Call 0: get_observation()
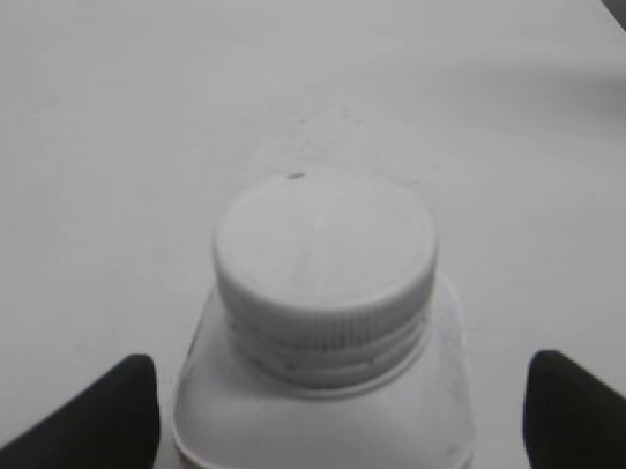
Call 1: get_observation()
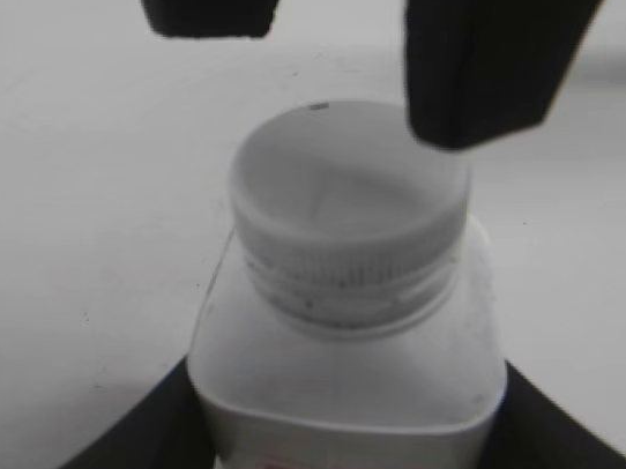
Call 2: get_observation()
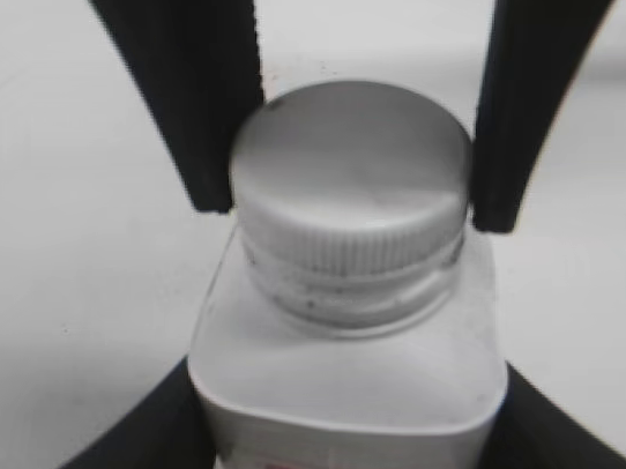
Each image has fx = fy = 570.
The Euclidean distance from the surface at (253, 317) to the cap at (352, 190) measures 3.0cm.
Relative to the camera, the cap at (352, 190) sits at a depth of 7.5cm.
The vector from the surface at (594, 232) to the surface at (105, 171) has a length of 19.6cm.
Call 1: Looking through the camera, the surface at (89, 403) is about 16.6cm away.
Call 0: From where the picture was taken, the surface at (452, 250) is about 23.6cm away.
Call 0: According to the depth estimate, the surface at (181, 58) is 36.4cm from the camera.
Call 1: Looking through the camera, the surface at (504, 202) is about 22.5cm away.
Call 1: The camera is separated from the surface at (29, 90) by 28.4cm.
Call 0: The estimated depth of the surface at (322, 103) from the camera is 32.8cm.
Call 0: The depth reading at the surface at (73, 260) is 22.4cm.
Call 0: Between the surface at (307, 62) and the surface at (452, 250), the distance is 18.8cm.
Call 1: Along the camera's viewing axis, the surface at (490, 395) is 9.9cm out.
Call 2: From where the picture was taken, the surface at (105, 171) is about 24.1cm away.
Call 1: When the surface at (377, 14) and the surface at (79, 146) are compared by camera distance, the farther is the surface at (377, 14).
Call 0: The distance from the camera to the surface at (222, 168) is 27.4cm.
